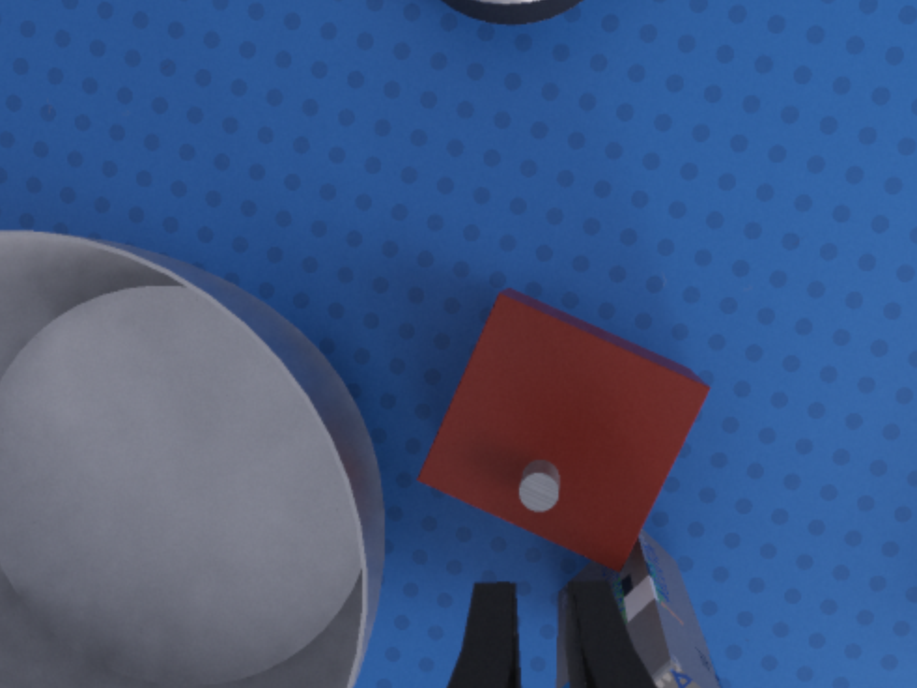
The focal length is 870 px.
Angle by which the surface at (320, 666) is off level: 75 degrees
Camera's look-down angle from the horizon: 81 degrees
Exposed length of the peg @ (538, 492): 0.7 inches
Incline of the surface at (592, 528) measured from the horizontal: 0 degrees
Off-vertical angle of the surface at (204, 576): 90 degrees
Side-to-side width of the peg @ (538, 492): 0.5 inches
